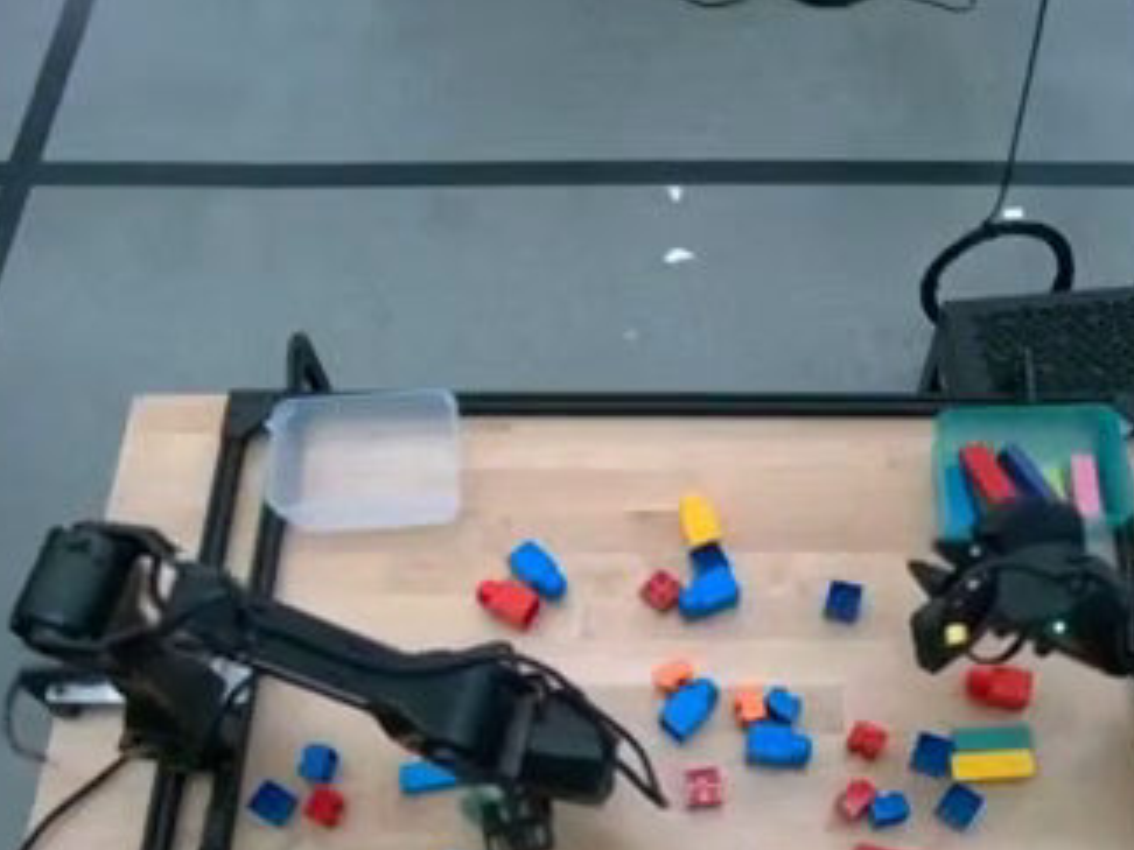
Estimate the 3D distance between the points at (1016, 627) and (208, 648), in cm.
57.6
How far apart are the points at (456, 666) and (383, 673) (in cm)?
5.0
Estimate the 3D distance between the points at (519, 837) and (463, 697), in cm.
20.0
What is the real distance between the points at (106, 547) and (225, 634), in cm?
9.7
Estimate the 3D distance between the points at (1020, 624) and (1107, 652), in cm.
7.7
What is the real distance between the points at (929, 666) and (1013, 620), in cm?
7.3
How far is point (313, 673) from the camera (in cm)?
70.0
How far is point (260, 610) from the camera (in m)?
0.688
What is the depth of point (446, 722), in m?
0.740
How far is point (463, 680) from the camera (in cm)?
75.4
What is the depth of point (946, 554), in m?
0.957
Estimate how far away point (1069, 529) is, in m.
0.900
